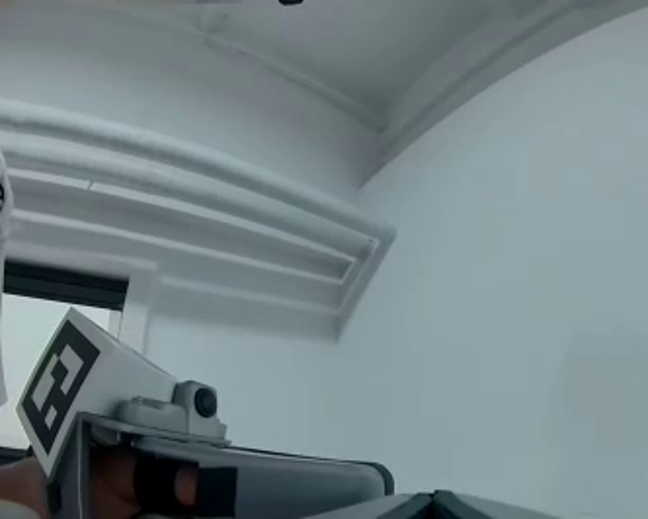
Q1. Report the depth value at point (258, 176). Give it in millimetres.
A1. 1167 mm

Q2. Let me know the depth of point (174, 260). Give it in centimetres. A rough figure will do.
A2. 142 cm

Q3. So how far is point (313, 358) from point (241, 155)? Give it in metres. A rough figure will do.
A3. 1.12 m

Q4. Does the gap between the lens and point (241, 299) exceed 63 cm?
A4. yep

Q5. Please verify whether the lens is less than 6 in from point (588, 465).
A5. nope

